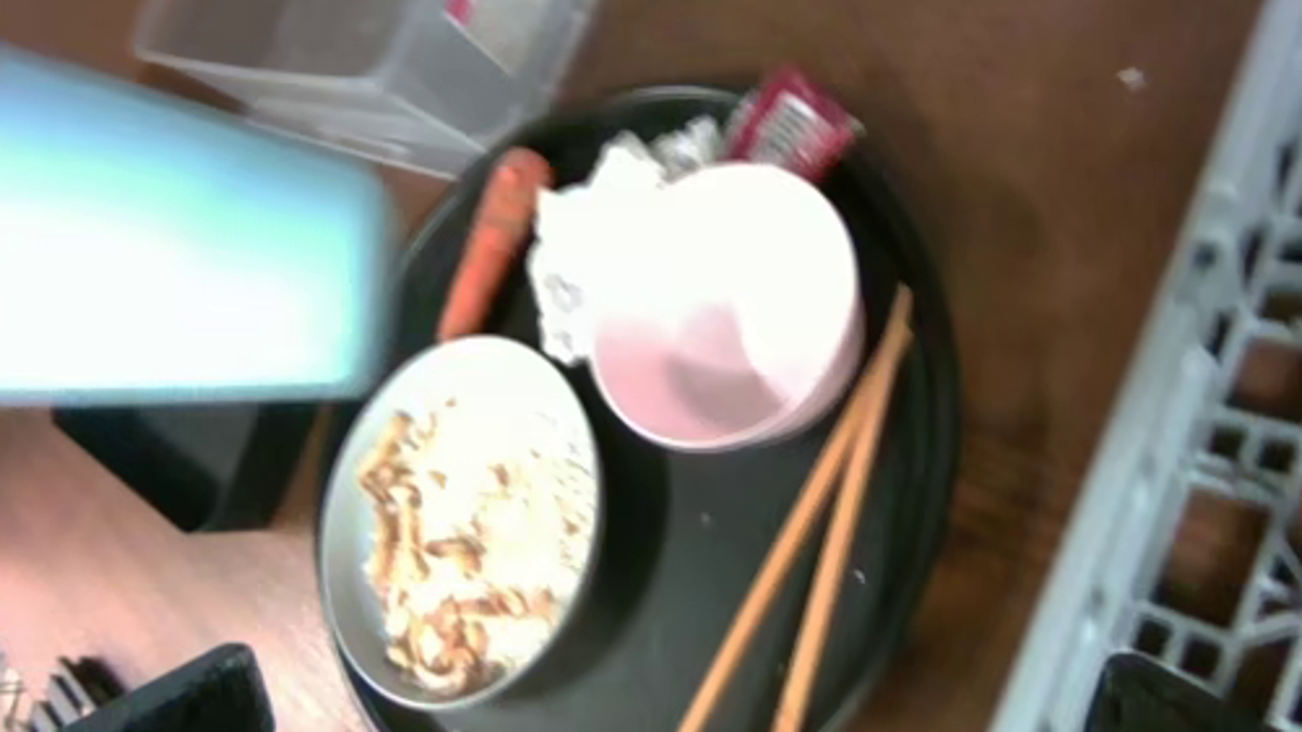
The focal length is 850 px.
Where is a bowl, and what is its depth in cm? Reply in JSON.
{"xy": [480, 371], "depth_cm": 45.1}
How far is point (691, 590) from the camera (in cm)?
36.6
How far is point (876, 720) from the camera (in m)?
0.32
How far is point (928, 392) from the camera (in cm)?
32.8
